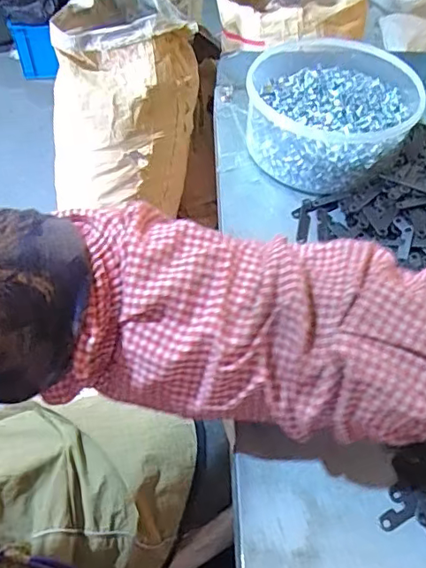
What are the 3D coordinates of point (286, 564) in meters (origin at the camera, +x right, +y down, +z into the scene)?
(0.040, 0.154, 0.297)

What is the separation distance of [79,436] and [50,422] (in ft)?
0.116

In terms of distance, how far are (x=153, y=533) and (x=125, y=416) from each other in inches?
4.25

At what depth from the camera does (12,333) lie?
0.240 m

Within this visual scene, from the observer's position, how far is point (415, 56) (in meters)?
0.608

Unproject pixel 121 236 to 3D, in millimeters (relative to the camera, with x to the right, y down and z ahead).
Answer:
(-49, -25, 285)

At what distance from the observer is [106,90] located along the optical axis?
3.775 ft

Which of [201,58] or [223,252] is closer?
[223,252]

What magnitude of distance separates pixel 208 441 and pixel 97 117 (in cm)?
84.9

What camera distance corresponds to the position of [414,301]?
25.7 cm

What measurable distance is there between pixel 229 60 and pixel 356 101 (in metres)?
0.158

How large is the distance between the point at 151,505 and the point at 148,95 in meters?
0.889

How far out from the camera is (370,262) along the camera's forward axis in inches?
11.58

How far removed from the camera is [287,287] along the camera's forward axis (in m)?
0.275

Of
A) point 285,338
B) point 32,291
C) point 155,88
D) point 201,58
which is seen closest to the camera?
point 32,291

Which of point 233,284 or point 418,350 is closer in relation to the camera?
point 418,350

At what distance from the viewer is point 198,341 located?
0.885 ft

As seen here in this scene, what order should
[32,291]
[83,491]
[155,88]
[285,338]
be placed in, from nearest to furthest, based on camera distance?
[32,291], [285,338], [83,491], [155,88]

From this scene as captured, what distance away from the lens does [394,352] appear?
254mm

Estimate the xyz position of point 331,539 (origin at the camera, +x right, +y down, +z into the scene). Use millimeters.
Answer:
(67, 144, 308)

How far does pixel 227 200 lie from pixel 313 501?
0.907 ft

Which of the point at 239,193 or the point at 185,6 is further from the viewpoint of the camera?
the point at 185,6

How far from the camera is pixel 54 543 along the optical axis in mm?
441
